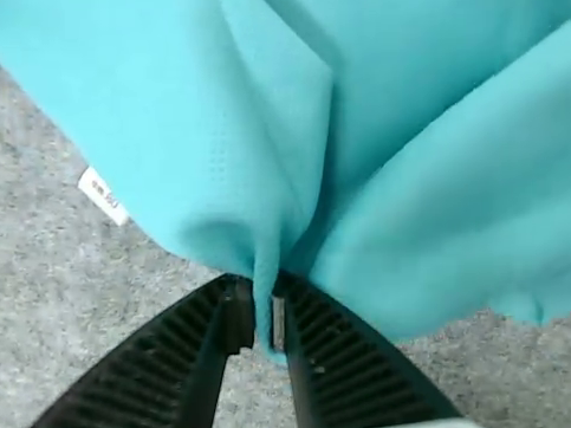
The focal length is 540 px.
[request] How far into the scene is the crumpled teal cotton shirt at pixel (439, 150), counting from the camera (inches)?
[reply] About 5.2 inches
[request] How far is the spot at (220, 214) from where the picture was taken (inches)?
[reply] About 4.8 inches
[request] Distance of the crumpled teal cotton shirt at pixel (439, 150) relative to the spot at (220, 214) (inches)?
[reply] About 2.2 inches
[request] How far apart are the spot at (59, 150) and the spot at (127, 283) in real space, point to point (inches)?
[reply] About 1.7 inches
